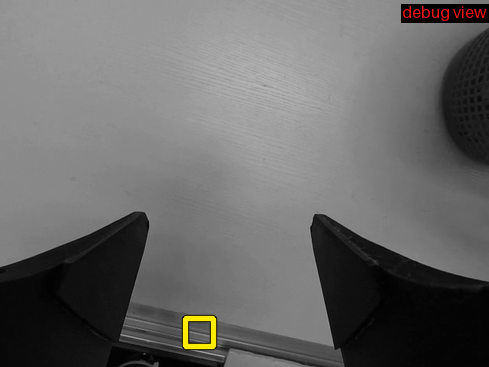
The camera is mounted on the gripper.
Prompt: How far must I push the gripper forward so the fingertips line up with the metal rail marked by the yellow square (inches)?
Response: 0.5 inches

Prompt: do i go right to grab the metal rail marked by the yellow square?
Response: no

